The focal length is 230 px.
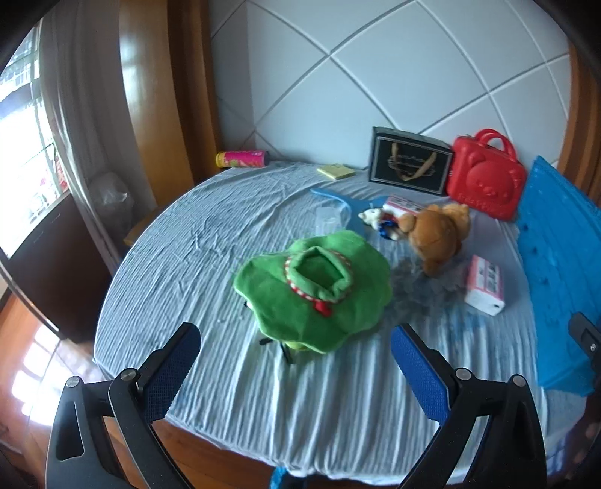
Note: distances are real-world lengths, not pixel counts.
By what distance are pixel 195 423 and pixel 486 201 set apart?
3.062 ft

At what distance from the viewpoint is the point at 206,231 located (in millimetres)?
554

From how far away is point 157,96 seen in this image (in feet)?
2.02

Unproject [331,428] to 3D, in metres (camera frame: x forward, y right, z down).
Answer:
(0.247, 0.047, 0.230)

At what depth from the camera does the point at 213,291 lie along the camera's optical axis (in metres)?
0.42

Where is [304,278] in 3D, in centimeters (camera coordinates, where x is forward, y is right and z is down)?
(28.7, 1.0, 2.7)

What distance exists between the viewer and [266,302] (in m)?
0.28

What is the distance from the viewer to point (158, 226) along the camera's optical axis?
586 mm

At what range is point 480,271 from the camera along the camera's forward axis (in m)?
0.37

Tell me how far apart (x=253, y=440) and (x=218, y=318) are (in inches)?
8.51

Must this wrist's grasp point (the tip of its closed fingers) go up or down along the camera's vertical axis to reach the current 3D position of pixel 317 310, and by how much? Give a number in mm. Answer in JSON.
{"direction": "down", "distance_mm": 32}

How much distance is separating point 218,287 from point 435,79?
0.90 metres

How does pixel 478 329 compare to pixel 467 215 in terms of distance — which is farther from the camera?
pixel 467 215

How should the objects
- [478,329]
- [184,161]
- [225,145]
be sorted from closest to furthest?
1. [478,329]
2. [184,161]
3. [225,145]

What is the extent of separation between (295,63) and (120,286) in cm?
86.1

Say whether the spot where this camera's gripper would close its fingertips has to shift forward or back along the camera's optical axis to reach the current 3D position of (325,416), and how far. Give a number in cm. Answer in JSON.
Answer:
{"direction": "forward", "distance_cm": 13.0}

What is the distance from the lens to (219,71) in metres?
0.65

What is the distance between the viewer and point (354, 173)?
76.5 centimetres

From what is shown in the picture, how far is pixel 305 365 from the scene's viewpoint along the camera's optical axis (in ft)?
1.04

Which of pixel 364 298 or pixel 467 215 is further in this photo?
pixel 467 215

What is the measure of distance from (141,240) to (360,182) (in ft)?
2.29

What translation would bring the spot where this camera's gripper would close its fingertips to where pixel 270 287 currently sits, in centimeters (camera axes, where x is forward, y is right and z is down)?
(16.1, -3.2, 0.4)

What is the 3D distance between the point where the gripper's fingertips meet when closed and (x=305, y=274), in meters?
0.17

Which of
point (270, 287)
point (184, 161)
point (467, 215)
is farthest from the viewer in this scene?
point (184, 161)

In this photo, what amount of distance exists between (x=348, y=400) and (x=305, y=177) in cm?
66.8

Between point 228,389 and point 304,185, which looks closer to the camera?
point 228,389

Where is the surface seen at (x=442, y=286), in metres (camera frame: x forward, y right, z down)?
(0.407, 0.302, 0.061)
